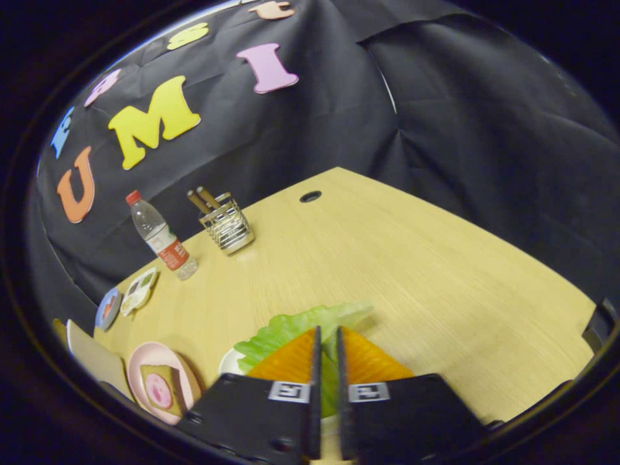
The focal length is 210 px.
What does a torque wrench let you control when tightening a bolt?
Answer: How much turning force is applied
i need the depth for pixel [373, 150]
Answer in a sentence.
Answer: The depth of pixel [373, 150] is 754 millimetres.
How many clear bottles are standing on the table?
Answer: There is one clear bottle on the table.
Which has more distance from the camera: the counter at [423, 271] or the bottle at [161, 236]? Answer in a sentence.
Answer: Between the counter at [423, 271] and the bottle at [161, 236], the one that lies farther from the camera is the bottle.
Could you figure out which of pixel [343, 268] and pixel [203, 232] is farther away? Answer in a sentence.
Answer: Between pixel [343, 268] and pixel [203, 232], the one lying at greater depth is pixel [203, 232].
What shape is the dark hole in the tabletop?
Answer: The dark hole looks oval.
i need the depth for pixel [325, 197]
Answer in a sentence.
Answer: By my estimate, pixel [325, 197] is 456 millimetres from the camera.
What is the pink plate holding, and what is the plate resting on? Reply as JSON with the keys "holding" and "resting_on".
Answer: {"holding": "a brown square item with a pink round patch", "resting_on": "the wooden table"}
